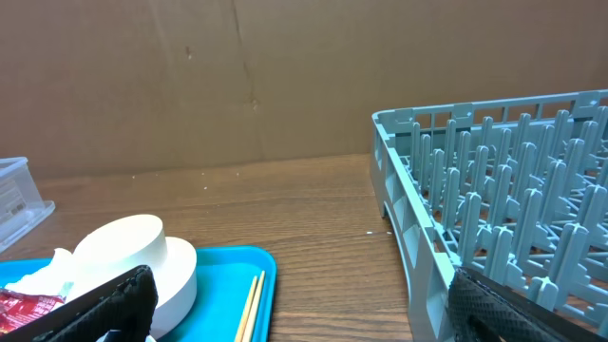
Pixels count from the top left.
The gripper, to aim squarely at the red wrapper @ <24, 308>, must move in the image down.
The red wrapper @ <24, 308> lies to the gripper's left.
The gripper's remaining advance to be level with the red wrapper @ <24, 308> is 15.4 centimeters.
